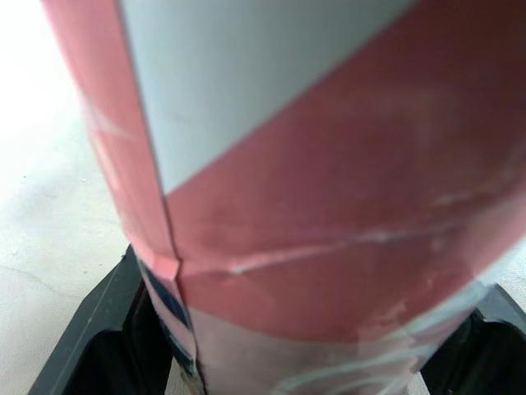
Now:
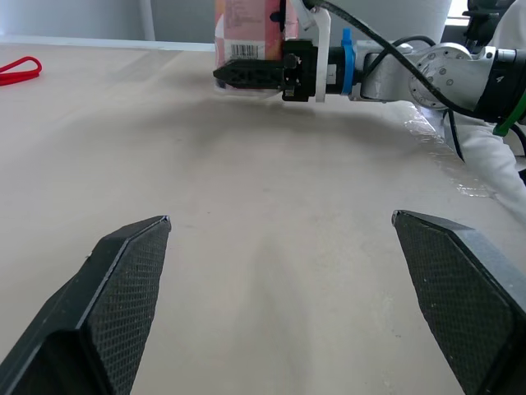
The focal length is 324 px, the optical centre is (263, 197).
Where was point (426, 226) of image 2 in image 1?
on the gripper
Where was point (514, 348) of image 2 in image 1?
on the gripper
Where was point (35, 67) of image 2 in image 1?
out of view
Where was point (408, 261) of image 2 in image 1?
on the gripper
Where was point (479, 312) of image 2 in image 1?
on the gripper
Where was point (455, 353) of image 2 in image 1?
on the gripper
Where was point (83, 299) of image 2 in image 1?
on the gripper
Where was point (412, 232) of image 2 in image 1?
on the gripper
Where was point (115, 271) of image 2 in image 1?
on the gripper
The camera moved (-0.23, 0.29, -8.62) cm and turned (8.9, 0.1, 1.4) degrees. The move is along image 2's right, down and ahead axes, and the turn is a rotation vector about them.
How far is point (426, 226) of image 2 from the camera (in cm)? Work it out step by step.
In image 1: it moves with the camera, so can't triangulate
Depth ~ 8.4 cm
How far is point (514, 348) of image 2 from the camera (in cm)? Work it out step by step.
In image 1: it moves with the camera, so can't triangulate
Depth ~ 5.8 cm
